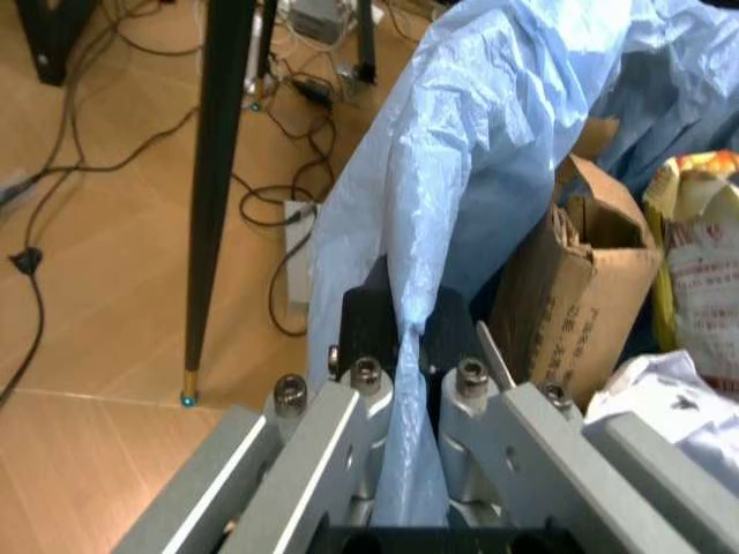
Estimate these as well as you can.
1. Estimate the distance from the camera to the spot at <243, 251>.
Looks like 928 mm.
2. Can you tell if the spot at <90, 471> is more than 260 mm away from the camera? (Y/N)
Y
3. Assess if the spot at <258, 399> is at a larger distance from the camera than the yellow wrapper near <699, 247>. (Y/N)
Y
4. If I'm looking through this camera, how far away is the spot at <96, 158>?
925 mm, roughly.
5. i need the depth for the spot at <524, 188>
I'd say 123 mm.
6. How much distance separates the camera from the spot at <568, 322>?
119 mm from the camera.
